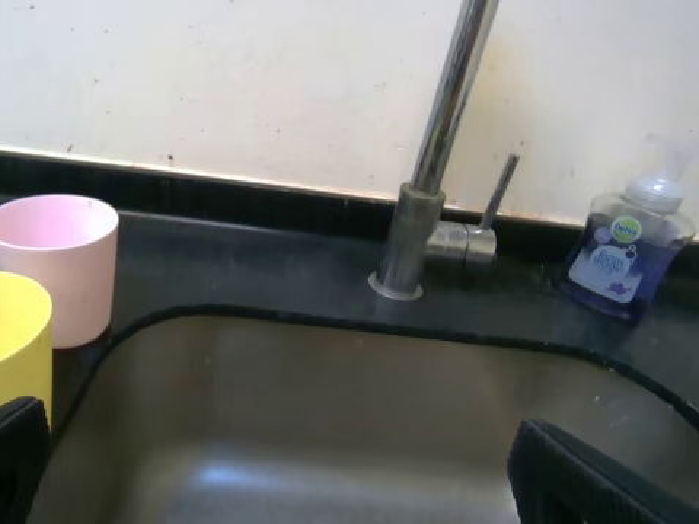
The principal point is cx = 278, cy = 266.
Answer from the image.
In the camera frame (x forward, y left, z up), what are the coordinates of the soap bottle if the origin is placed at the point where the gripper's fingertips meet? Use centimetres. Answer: (29.9, -30.1, 6.3)
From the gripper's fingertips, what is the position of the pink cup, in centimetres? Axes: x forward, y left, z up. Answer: (20.1, 14.4, 5.6)
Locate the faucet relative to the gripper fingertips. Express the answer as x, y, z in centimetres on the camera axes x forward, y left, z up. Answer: (27.8, -11.2, 5.7)
